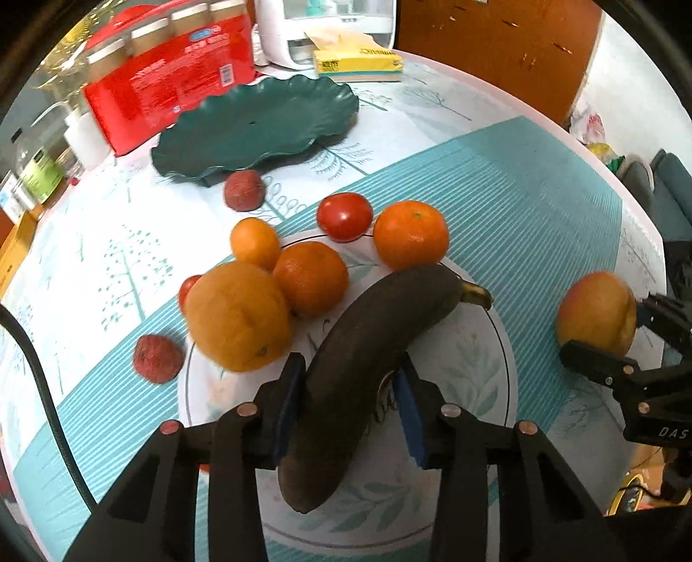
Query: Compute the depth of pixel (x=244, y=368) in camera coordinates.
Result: approximately 4.4 inches
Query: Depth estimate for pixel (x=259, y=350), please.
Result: approximately 4.3 inches
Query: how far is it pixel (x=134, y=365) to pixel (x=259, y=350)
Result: approximately 3.5 inches
